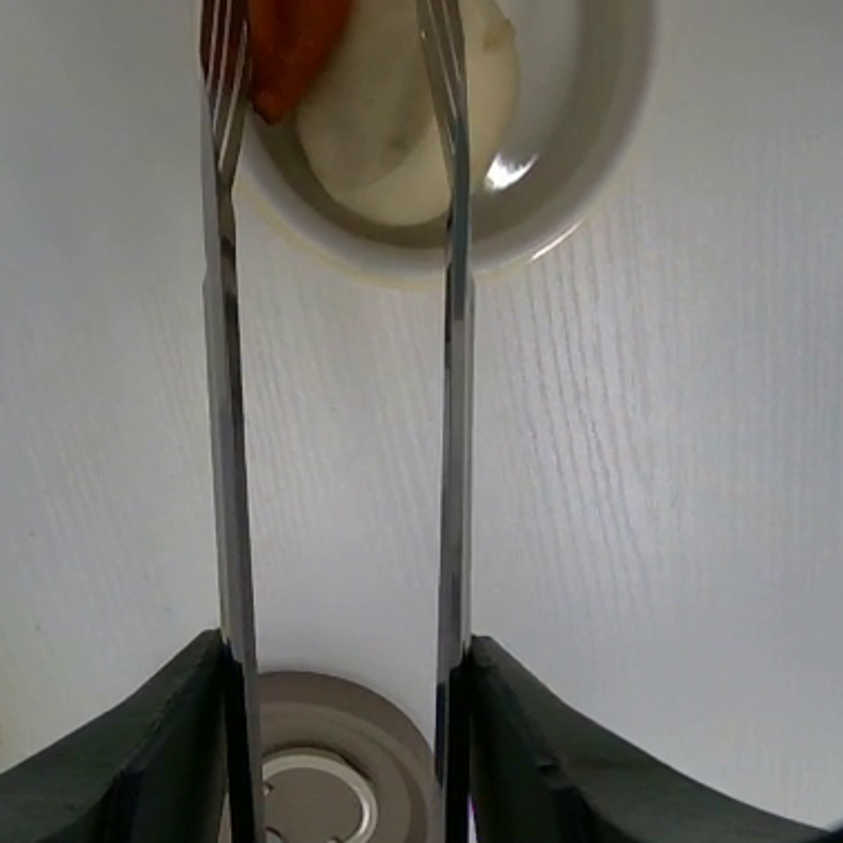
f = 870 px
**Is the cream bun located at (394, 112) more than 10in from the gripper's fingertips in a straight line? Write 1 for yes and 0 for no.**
0

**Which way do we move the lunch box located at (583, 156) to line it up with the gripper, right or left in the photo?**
Left.

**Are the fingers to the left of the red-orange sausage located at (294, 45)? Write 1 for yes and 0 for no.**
0

